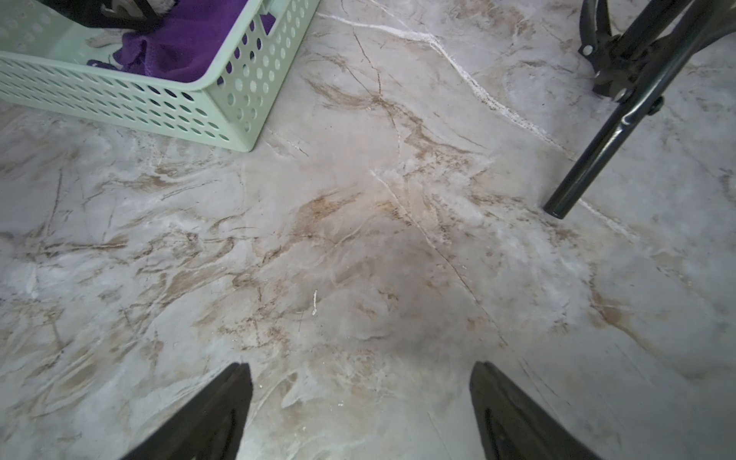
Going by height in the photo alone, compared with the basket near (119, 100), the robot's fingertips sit lower.
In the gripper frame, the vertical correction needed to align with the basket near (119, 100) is 3.2 inches up.
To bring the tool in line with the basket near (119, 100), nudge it left.
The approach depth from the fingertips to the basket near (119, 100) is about 6.8 inches.
